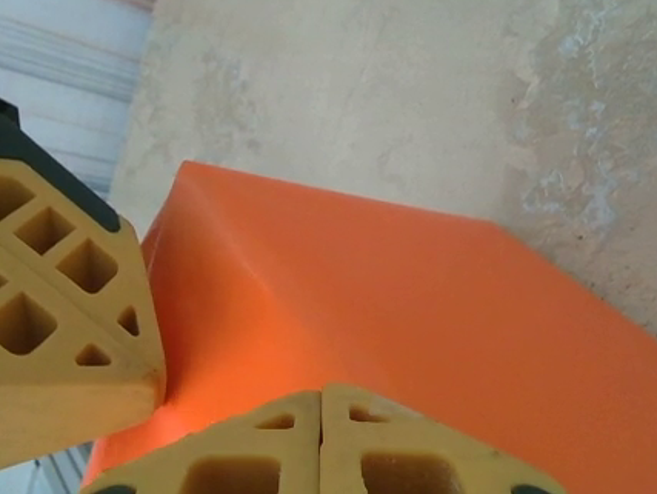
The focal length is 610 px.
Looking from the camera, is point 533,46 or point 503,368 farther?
point 533,46

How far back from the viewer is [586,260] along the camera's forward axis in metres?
0.233

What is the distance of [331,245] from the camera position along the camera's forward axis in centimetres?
15.4

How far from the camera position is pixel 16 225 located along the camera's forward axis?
12.3 cm

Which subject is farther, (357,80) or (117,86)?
(117,86)

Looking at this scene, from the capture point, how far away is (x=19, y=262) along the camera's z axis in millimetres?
119

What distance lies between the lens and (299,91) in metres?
0.398

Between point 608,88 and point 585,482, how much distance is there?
0.574ft

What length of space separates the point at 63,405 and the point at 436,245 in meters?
0.117

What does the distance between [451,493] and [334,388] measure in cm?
2.5

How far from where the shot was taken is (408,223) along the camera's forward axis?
7.91 inches

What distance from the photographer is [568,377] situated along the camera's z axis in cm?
14.3

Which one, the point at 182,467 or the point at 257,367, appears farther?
the point at 257,367

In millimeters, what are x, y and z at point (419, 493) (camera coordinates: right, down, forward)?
(11, 30, 77)

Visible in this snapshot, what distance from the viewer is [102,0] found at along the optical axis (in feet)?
2.086

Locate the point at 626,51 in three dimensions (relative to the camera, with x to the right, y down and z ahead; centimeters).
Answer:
(11.5, -7.5, 22.8)

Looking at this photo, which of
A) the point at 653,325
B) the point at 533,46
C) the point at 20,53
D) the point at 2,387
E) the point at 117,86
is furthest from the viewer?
the point at 117,86

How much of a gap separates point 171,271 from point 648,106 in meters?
0.182

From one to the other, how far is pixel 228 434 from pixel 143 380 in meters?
0.050

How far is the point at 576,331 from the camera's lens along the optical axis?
175 millimetres

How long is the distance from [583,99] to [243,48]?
29.7 centimetres

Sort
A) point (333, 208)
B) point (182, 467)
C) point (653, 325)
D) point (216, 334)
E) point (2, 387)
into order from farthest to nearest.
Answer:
1. point (653, 325)
2. point (333, 208)
3. point (216, 334)
4. point (2, 387)
5. point (182, 467)

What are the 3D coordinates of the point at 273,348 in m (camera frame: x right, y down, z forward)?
(-0.010, 0.019, 0.116)
